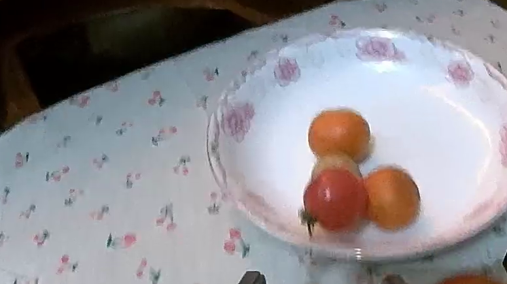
will need to grip the red tomato @ (335, 197), how wide is it
No need to be exact.
Around 3 cm

which one is more distant the white flowered plate or the red tomato @ (335, 197)
The white flowered plate

